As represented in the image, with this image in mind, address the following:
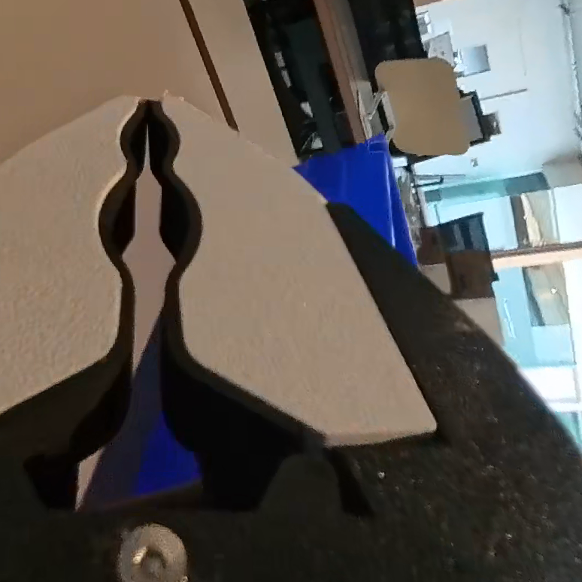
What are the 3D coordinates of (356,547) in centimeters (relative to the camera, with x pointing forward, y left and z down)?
(5.9, -0.4, 2.0)

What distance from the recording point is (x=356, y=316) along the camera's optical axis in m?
0.08

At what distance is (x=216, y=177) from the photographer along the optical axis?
3.78 inches

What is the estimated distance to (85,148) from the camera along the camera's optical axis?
96 millimetres

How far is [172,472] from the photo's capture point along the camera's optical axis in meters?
0.24

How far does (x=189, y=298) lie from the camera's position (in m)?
0.08

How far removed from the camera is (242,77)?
1.603 ft

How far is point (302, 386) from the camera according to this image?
73mm

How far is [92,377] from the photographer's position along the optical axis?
0.229ft

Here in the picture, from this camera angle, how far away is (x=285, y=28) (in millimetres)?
1648
